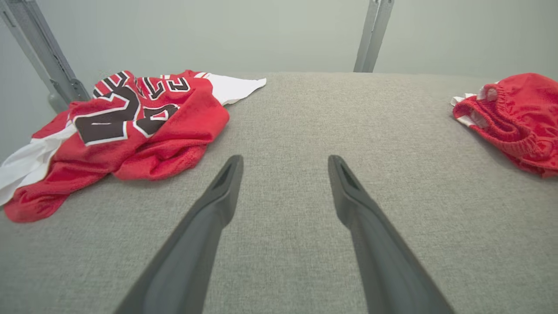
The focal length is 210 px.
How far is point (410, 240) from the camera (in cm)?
17.5
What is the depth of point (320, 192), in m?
0.203
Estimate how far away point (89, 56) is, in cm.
66.4
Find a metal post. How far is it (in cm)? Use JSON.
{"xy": [375, 35], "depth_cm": 67.5}
